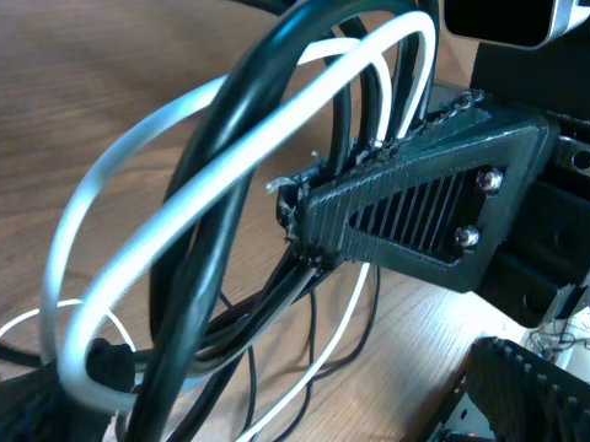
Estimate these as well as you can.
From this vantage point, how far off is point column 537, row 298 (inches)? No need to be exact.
5 in.
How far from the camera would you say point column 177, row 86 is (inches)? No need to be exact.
16 in.
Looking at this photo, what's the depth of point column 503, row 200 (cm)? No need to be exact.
12 cm.
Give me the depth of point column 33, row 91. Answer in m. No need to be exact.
0.34 m.
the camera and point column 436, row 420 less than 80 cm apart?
Yes.
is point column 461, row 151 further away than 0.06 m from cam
Yes.
